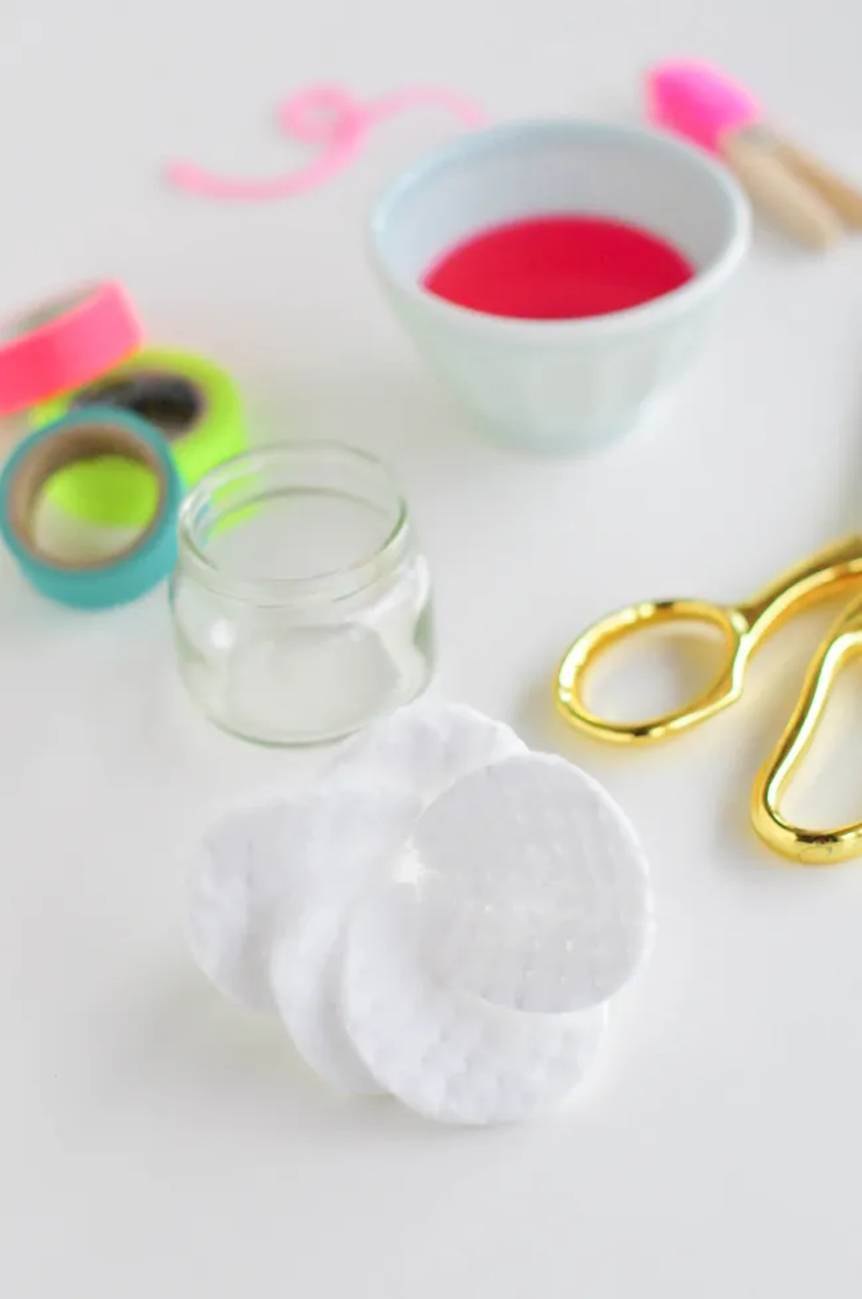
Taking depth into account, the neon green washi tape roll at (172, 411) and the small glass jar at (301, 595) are 11 centimeters apart.
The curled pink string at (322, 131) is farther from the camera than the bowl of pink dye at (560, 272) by 13 centimeters.
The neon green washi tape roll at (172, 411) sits 65 centimeters from the camera.
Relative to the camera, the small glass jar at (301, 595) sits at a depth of 56 centimeters.
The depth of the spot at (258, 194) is 75 centimeters.
